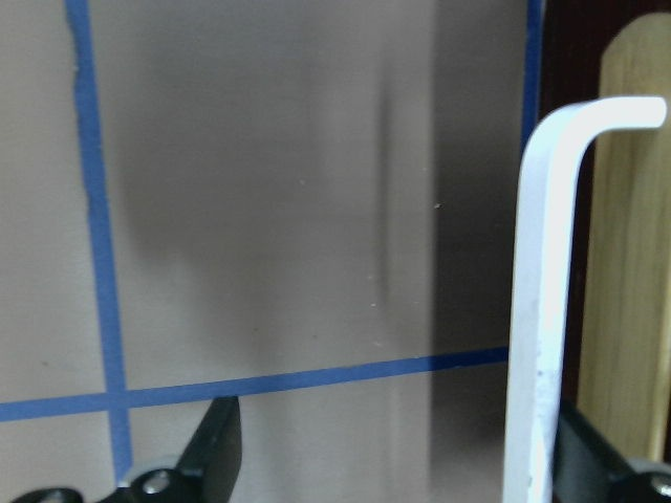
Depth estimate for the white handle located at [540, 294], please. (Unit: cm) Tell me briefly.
13.5 cm from the camera.

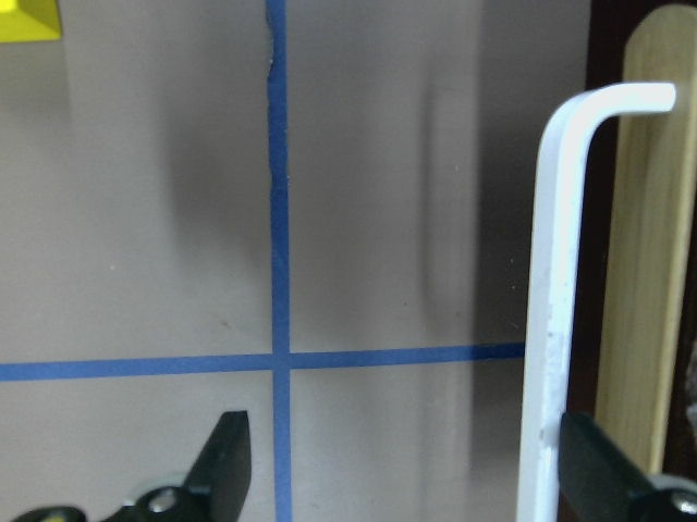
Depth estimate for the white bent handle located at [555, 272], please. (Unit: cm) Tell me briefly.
15.8 cm from the camera.

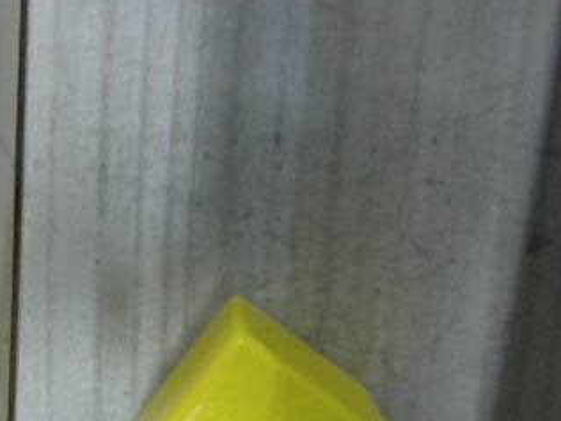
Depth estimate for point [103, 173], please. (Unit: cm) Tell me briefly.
22.3 cm from the camera.

